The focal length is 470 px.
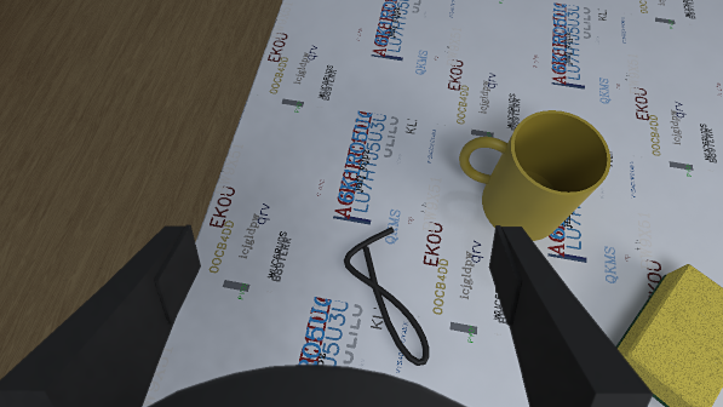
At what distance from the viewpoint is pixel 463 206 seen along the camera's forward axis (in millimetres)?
494

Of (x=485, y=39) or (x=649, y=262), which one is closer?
(x=649, y=262)

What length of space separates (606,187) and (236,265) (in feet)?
1.293

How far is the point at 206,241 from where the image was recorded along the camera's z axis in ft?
1.564

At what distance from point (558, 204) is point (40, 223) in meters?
1.542

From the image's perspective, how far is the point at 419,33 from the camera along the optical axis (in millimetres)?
596

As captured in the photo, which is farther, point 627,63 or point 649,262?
point 627,63

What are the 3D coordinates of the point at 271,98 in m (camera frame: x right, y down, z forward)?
(-0.104, -0.121, 0.552)

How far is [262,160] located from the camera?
1.696 feet

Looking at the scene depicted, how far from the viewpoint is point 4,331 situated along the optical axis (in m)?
1.309

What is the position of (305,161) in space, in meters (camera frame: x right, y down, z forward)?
(-0.061, -0.045, 0.516)

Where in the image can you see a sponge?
(688, 340)

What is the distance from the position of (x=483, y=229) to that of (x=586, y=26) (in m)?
0.325

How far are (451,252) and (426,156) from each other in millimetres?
112

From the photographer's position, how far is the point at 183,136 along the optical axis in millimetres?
1578

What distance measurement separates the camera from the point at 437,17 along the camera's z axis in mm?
608

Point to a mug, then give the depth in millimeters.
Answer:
(550, 162), 480 millimeters

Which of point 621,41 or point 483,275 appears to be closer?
point 483,275

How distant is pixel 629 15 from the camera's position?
612 millimetres
